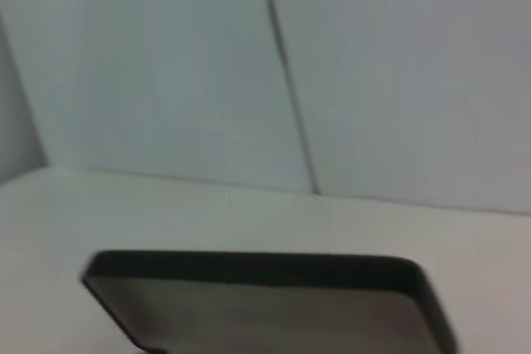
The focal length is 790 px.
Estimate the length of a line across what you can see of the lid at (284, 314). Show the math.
Actual size ≈ 16.3 cm
Opposite edges: (100, 304), (448, 324)
Size in pixels = sqrt((448 - 100)^2 + (324 - 304)^2) = 349 px
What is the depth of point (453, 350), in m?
0.315
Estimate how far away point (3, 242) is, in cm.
69.4
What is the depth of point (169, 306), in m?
0.364
